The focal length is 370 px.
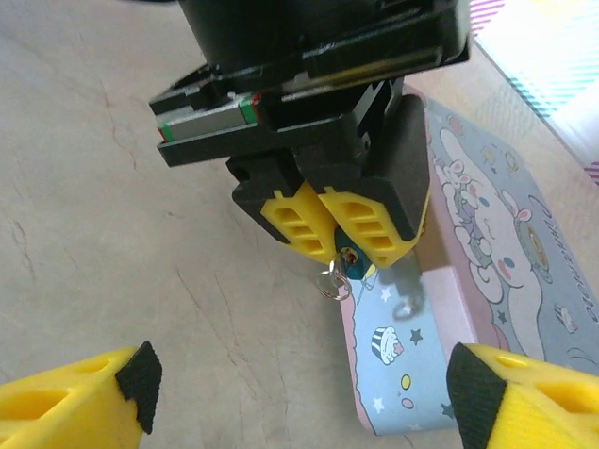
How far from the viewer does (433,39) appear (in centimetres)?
7.7

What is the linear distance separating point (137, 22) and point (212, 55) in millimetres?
234

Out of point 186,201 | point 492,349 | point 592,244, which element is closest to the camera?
point 492,349

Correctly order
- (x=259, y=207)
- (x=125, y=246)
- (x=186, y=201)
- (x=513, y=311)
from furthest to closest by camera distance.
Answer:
(x=186, y=201), (x=125, y=246), (x=513, y=311), (x=259, y=207)

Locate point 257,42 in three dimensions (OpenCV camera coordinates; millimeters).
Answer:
(-11, -47, 95)

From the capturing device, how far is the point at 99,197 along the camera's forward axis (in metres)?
0.200

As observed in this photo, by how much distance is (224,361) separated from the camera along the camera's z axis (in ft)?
0.600

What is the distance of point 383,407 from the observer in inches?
6.52

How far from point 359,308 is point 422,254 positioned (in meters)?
0.045

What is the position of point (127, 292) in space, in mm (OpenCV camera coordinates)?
(-85, 34, 181)

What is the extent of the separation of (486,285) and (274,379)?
11.1 cm

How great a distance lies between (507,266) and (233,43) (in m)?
0.154

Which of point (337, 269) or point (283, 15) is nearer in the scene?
point (283, 15)

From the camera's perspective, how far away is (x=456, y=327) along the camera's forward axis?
14.3cm

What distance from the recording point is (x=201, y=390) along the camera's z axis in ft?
0.564

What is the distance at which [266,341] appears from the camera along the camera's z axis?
0.197 metres

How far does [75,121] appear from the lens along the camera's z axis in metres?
0.219

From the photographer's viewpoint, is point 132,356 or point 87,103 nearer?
point 132,356

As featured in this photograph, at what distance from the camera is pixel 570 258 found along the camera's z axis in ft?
0.717

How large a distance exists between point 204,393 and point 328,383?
0.067m

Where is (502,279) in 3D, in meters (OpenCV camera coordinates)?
(0.091, 0.025, 0.165)

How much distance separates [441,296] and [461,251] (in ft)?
0.076

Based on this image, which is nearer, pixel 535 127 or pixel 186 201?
pixel 186 201
